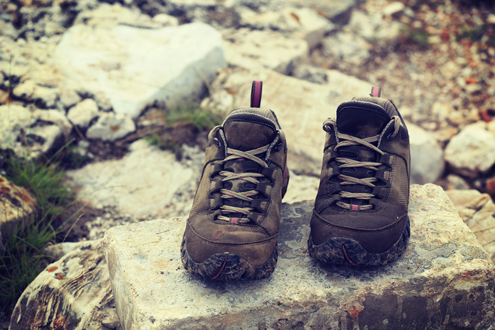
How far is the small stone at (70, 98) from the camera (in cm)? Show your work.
Endpoints: (61, 101), (76, 92)
Physical size ~ 16.5 cm
Size in pixels = sqrt((76 - 61)**2 + (101 - 92)**2) = 17 px
Focal length ~ 390 px
Distance from the camera = focal length * physical size / size in pixels = 390 * 16.5 / 17 = 378.5 cm
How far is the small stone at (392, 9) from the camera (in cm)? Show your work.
Endpoints: (383, 12), (403, 4)
Physical size ~ 32.8 cm
Size in pixels = sqrt((403 - 383)**2 + (12 - 4)**2) = 22 px
Distance from the camera = focal length * physical size / size in pixels = 390 * 32.8 / 22 = 581.5 cm
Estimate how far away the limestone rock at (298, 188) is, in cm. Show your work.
Endpoints: (291, 170), (283, 202)
Physical size ~ 28.0 cm
Size in pixels = sqrt((291 - 283)**2 + (202 - 170)**2) = 33 px
Distance from the camera = focal length * physical size / size in pixels = 390 * 28.0 / 33 = 330.9 cm
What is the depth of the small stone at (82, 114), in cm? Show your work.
Endpoints: (93, 99), (73, 124)
Physical size ~ 28.4 cm
Size in pixels = sqrt((93 - 73)**2 + (124 - 99)**2) = 32 px
Distance from the camera = focal length * physical size / size in pixels = 390 * 28.4 / 32 = 346.1 cm
